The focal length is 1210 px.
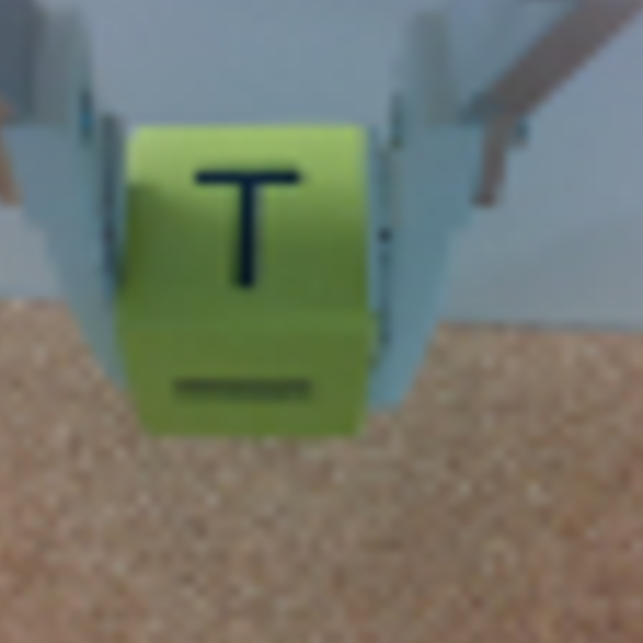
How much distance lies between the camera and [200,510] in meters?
0.399

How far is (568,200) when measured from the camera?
16.56 inches

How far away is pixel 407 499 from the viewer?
0.403m

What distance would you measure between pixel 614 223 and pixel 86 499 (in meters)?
0.205

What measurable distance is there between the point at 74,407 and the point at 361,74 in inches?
6.04

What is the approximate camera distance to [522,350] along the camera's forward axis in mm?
445

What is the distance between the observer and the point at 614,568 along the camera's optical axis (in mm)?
387

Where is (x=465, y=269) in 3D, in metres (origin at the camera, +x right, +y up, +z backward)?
(0.052, 0.019, -0.442)

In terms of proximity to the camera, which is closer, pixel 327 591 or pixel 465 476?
pixel 327 591

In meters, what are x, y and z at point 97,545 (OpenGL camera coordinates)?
(-0.072, -0.073, -0.389)

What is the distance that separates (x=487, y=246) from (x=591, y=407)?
0.067 meters

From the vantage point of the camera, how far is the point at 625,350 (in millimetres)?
447

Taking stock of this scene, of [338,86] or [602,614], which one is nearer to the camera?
[602,614]

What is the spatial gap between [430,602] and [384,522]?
0.104 feet

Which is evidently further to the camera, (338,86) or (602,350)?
(602,350)

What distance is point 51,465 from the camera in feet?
1.342

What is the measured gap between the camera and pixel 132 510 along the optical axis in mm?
398
